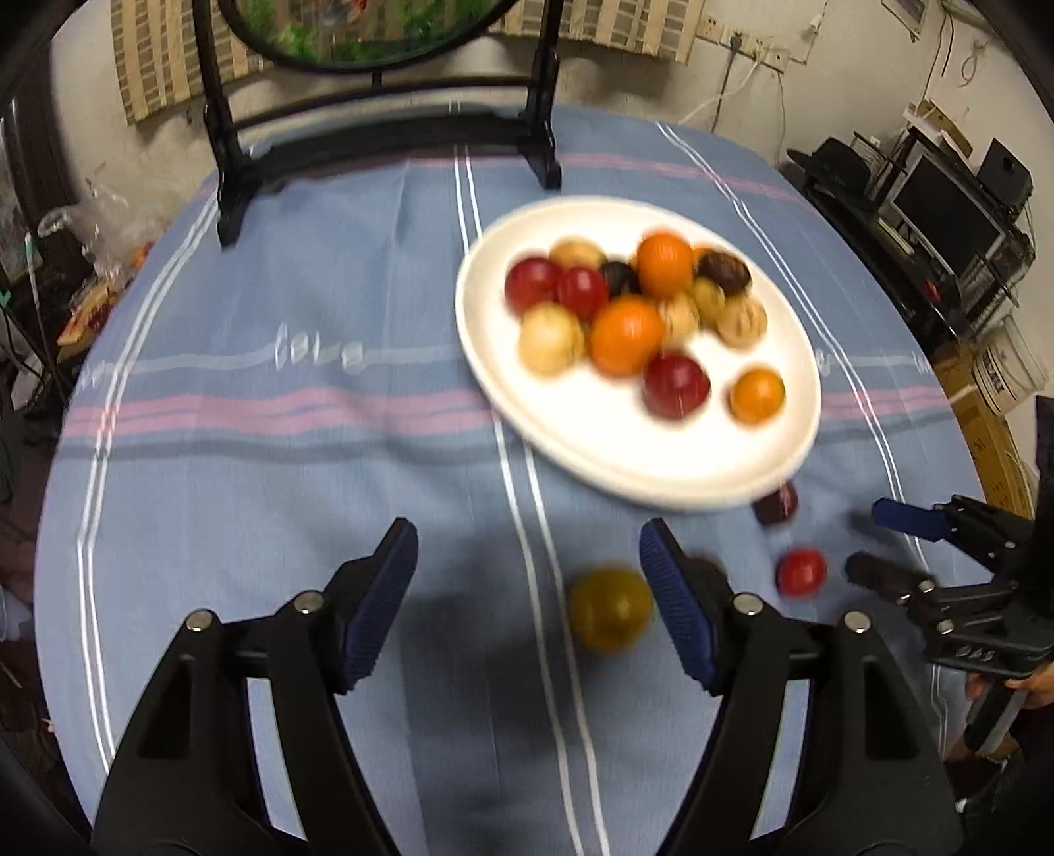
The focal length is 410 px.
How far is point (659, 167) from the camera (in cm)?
40.0
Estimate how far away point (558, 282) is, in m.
0.21
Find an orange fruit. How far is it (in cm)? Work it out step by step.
Pixel: (627, 331)
Opposite edges: (598, 312), (650, 358)
Apparent span = sqrt((650 - 598)^2 + (358 - 312)^2) = 69 px
Physical span: about 3.9 cm
Depth = focal length * physical span / apparent span = 410 * 3.9 / 69 = 23.2 cm
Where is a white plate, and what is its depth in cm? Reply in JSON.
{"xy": [591, 423], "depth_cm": 22.4}
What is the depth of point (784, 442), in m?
0.21
